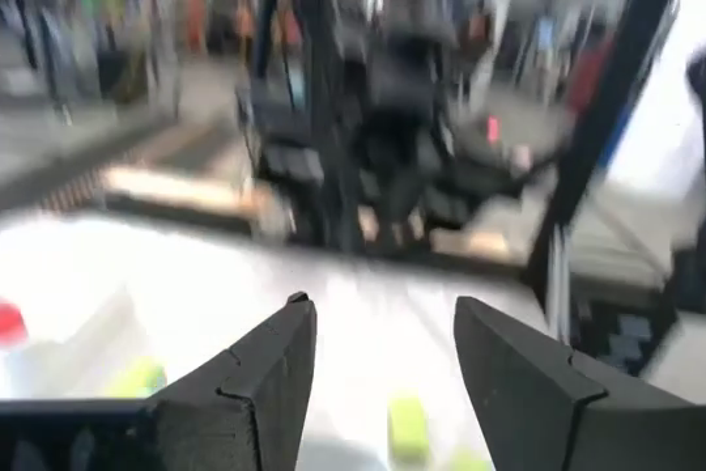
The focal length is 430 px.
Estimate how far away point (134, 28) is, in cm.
407.0
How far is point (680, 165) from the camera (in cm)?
355.9
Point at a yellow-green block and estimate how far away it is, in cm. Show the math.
Location: (407, 416)
Edge pixels: (388, 431), (426, 429)
Apparent size = √((426 − 388)² + (431 − 429)²) = 38 px
Real size ≈ 3.5 cm
Depth = focal length × real size ÷ apparent size = 430 × 3.5 ÷ 38 = 39.6 cm
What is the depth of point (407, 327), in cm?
53.2
